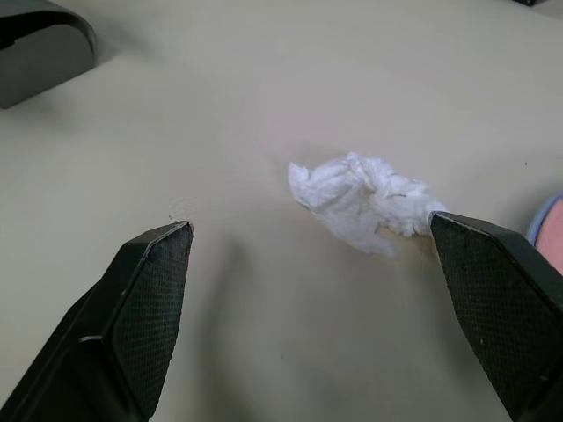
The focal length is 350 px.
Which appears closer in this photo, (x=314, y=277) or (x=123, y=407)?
(x=123, y=407)

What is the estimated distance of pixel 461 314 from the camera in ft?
0.27

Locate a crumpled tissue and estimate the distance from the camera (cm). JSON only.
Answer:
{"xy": [361, 203], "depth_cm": 12.9}

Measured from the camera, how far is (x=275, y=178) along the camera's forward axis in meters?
0.15

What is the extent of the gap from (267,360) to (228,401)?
0.02m

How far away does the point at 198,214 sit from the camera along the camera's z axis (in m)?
0.14

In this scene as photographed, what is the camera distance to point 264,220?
13.9 cm

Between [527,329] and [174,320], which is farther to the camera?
[174,320]

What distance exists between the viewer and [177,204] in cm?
14.0

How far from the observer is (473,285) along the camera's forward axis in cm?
7.8

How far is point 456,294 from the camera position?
0.09 metres

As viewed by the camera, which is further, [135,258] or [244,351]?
[244,351]

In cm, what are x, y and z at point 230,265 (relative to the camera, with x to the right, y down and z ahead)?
(-1.7, 2.0, 12.5)

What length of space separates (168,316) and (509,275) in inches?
2.78

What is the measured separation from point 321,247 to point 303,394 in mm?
52

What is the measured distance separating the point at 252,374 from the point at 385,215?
0.232ft

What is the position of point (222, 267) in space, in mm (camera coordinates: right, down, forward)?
(-20, 21, 124)

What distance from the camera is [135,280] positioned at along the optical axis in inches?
2.52
